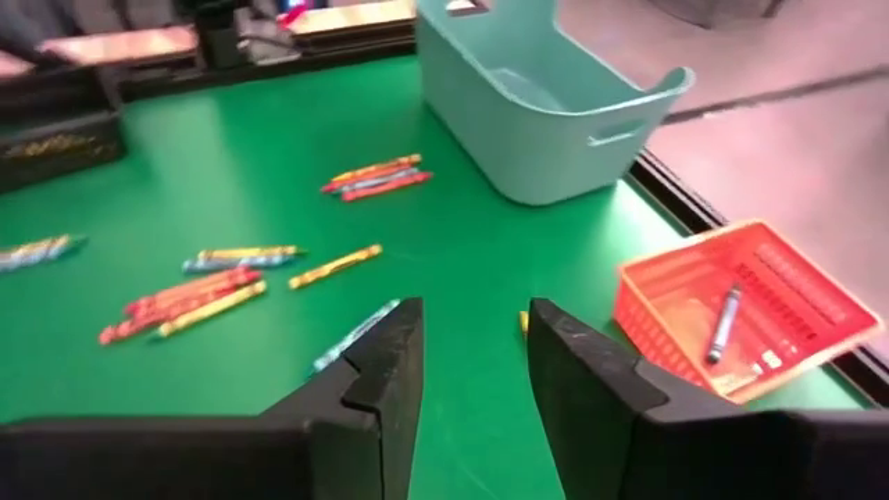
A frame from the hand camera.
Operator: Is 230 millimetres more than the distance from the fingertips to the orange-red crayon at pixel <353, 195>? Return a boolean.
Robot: false
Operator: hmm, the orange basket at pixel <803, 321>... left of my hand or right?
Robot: right
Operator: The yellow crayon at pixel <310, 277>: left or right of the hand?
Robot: left
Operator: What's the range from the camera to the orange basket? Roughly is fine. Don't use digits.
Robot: three hundred fifty millimetres
